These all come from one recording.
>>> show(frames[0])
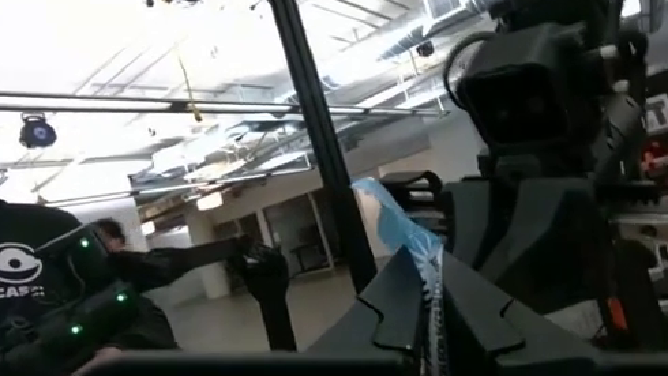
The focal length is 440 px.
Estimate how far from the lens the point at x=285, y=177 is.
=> 5.49 meters.
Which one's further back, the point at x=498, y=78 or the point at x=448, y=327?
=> The point at x=498, y=78.
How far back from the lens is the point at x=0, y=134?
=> 4.13 meters.
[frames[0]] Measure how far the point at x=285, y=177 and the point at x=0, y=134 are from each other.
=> 2.72 meters.
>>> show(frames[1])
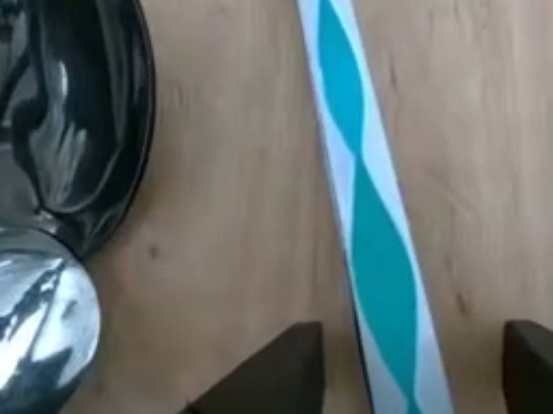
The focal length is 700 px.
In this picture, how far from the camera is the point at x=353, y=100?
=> 0.10 meters.
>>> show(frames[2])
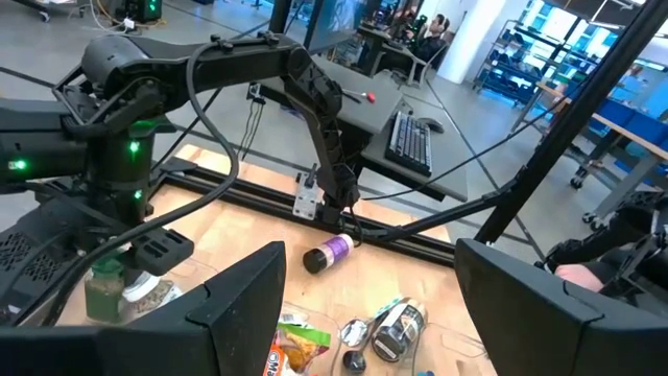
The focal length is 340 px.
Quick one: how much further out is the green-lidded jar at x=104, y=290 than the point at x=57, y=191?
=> 0.09 meters.
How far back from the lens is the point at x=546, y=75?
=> 4.98 meters.
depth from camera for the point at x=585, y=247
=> 0.78 meters.
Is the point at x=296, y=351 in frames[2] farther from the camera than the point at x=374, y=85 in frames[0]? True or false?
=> False.
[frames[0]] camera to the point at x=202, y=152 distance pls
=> 5.45 meters.
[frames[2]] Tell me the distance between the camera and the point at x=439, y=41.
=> 4.85 meters.
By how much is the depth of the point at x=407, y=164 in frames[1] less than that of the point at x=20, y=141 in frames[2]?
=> 0.16 meters.
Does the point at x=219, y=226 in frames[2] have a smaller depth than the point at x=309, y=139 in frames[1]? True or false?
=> False.
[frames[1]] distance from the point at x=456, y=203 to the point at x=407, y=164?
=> 0.01 meters.
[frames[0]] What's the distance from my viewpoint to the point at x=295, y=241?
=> 5.41 meters.
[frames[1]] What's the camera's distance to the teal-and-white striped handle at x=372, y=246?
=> 0.09 meters.
